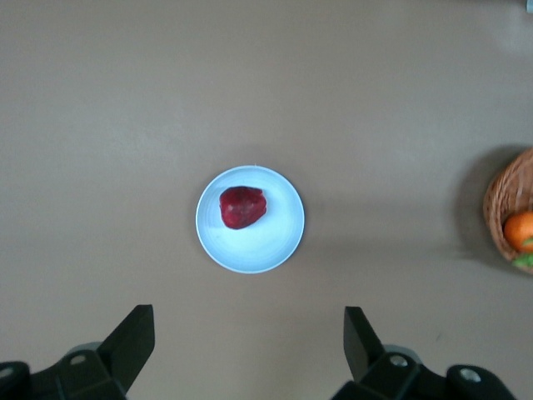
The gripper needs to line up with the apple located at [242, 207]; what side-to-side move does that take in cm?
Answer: 3.4 centimetres to the left
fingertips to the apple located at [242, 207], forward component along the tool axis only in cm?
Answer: 37.8 centimetres
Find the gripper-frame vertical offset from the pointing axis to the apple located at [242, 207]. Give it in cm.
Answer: 2.3 centimetres up
